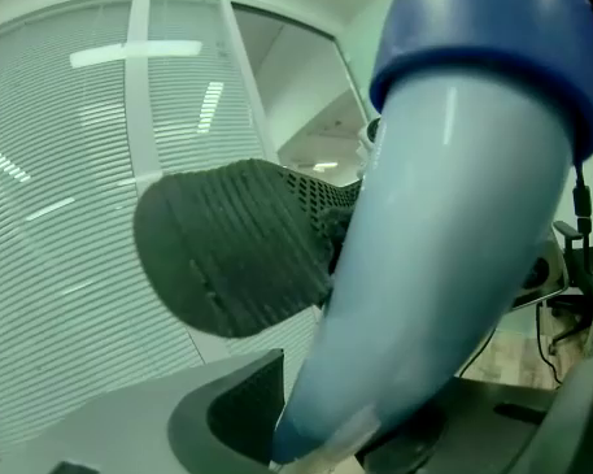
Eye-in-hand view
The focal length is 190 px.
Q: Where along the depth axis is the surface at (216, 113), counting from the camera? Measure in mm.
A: Depth: 676 millimetres.
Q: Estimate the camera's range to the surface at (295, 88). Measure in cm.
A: Somewhere near 230.3 centimetres.
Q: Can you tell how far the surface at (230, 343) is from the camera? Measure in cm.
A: I'd estimate 61.9 centimetres.
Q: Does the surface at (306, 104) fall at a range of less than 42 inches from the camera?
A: No.
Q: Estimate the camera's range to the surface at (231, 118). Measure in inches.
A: Around 28.0 inches.
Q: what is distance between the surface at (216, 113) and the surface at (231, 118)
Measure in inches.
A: Straight line: 2.5 inches.
